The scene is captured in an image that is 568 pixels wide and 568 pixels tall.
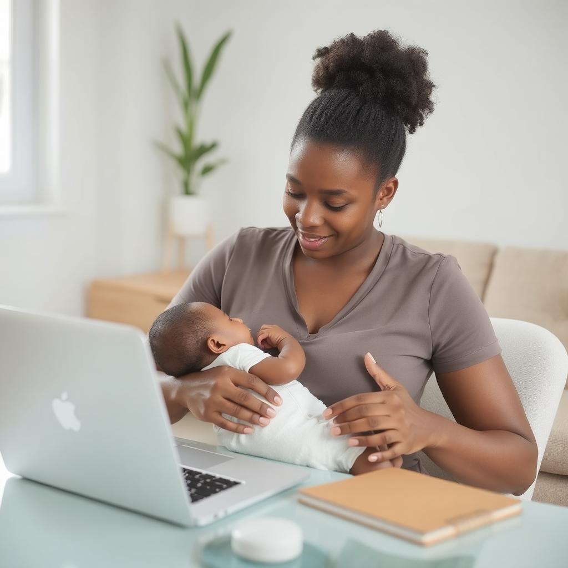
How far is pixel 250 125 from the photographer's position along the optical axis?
13.1 ft

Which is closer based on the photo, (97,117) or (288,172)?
(288,172)

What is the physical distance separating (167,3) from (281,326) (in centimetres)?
304

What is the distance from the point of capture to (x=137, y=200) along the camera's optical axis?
4.00 meters

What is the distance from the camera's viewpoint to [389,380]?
1.24m

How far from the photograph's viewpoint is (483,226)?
3432 millimetres

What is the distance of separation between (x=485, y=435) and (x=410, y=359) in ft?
0.61

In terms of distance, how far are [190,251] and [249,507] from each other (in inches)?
135

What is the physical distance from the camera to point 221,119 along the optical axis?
13.4 feet

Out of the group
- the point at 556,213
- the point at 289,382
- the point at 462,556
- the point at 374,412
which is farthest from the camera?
the point at 556,213

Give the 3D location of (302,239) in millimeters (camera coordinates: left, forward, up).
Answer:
(-34, 1393, 80)

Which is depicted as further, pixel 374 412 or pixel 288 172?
pixel 288 172

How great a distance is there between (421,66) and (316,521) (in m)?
0.94

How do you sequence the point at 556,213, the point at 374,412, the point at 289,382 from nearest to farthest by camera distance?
the point at 374,412
the point at 289,382
the point at 556,213

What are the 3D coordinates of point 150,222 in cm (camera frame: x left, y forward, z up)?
(71, 410, 33)

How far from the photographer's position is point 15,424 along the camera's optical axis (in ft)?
3.17

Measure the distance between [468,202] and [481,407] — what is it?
2.28 metres

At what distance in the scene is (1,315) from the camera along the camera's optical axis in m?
0.89

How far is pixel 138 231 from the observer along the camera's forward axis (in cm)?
403

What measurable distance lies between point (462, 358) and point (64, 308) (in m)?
2.74

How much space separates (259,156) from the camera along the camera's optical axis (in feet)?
13.1

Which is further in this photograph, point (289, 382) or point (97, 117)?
point (97, 117)

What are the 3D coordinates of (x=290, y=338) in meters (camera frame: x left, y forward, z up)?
(-0.01, 1.37, -0.10)
